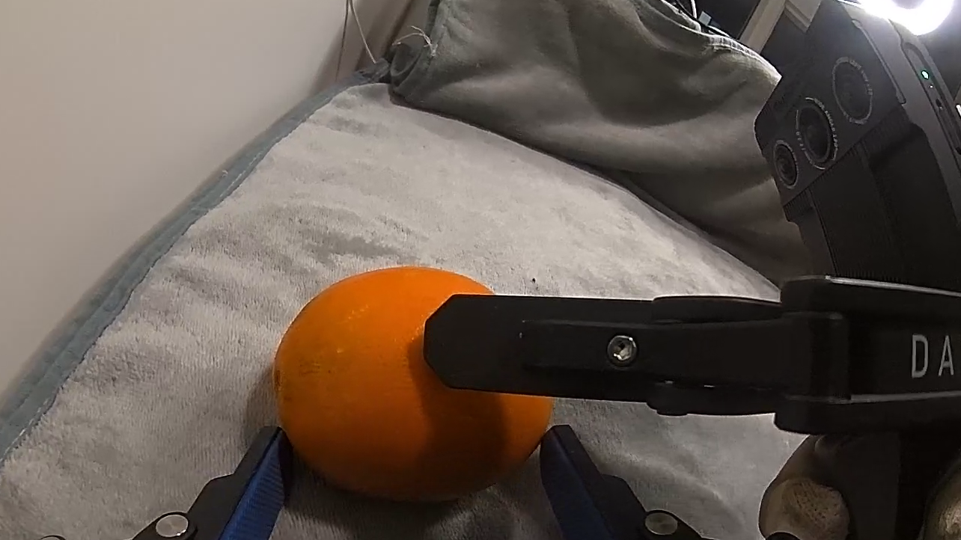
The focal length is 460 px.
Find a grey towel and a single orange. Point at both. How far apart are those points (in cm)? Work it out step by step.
Grey towel: pixel (352, 206), depth: about 21.7 cm
Single orange: pixel (396, 385), depth: about 9.7 cm
Difference across the image: about 7.2 cm
Depth difference = 21.7 - 9.7 = 12.0 cm
Straight-line distance = sqrt(difference across the image^2 + depth difference^2) = sqrt(7.2^2 + 12.0^2) = 14.0 cm
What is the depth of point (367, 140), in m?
0.274
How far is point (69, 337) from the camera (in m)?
0.120
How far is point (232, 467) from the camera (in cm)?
11.3
